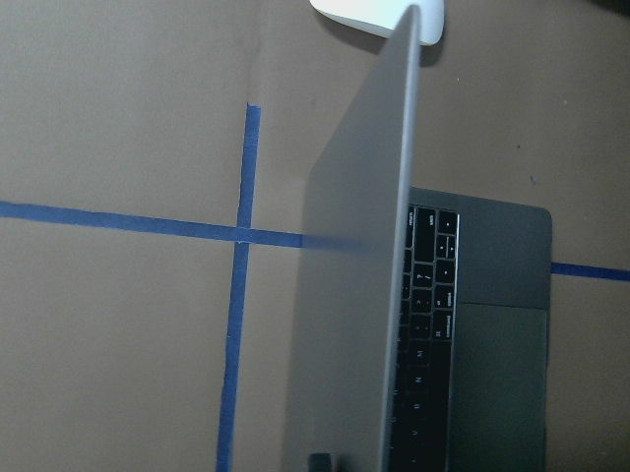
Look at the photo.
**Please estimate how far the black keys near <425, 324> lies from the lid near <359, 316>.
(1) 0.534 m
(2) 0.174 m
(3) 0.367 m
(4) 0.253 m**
2

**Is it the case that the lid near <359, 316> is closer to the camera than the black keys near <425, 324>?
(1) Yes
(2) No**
1

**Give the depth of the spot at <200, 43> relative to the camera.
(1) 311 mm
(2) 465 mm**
1

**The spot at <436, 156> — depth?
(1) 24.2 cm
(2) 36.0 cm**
2

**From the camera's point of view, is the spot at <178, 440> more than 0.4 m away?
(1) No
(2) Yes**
1

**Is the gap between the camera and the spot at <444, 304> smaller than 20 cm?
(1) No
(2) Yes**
1

